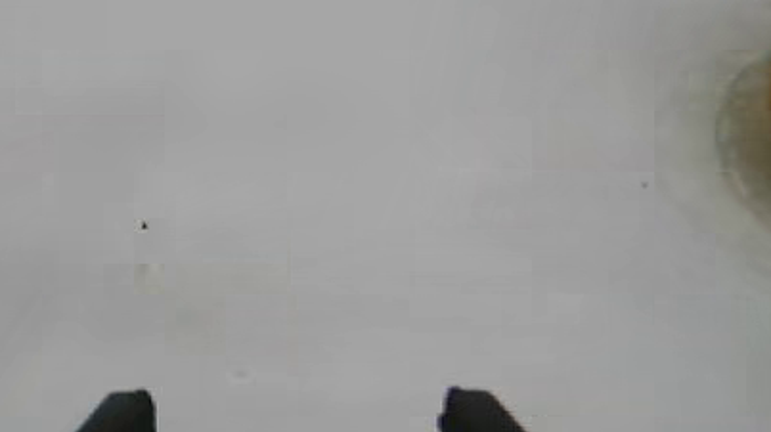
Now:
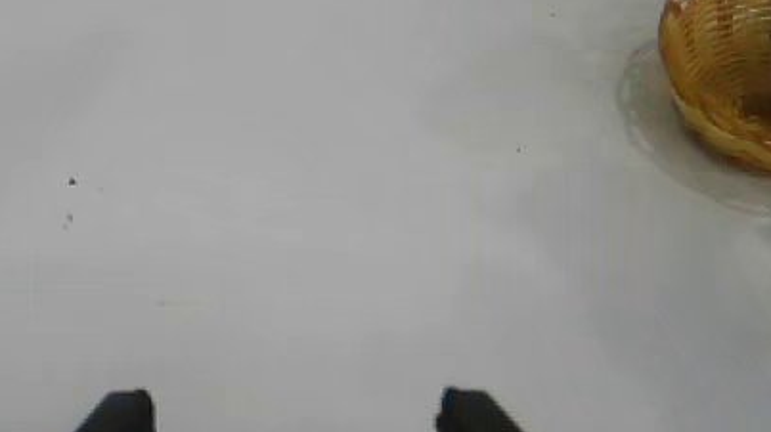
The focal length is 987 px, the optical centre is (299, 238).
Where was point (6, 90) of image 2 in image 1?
[75, 118]
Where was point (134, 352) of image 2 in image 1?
[203, 417]
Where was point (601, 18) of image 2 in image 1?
[704, 33]
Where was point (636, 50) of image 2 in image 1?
[740, 74]
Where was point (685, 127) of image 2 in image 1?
out of view
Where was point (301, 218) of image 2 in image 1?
[373, 270]
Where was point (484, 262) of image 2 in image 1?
[563, 325]
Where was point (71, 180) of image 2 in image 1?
[141, 222]
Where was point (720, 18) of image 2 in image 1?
out of view
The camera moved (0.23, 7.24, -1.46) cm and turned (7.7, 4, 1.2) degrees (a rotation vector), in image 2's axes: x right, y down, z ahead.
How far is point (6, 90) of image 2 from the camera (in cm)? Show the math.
Match in image 1: (75, 118)
Lens distortion: small
Corrected for the turn = (75, 118) rotated by (-7.7, -4, -1.2) degrees = (2, 256)
Disparity in y = 256 − 90 = 166 px
Pixels from centre = 256 − 238 = 18 px
Depth = (focal length × move down − pixels from centre × move ahead) ÷ disparity = (987 × 7.24 − 18 × (-1.46)) ÷ 166 = (7145.88 − (-26.28)) ÷ 166 = 7172.16 ÷ 166 = 43.2 cm
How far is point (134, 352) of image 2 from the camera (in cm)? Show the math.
Match in image 1: (203, 417)
Lens distortion: small
Corrected for the turn = (203, 417) rotated by (-7.7, -4, -1.2) degrees = (134, 564)
Disparity in y = 564 − 352 = 212 px
Pixels from centre = 564 − 238 = 326 px
Depth = (focal length × move down − pixels from centre × move ahead) ÷ disparity = (987 × 7.24 − 326 × (-1.46)) ÷ 212 = (7145.88 − (-475.96)) ÷ 212 = 7621.84 ÷ 212 = 36.0 cm
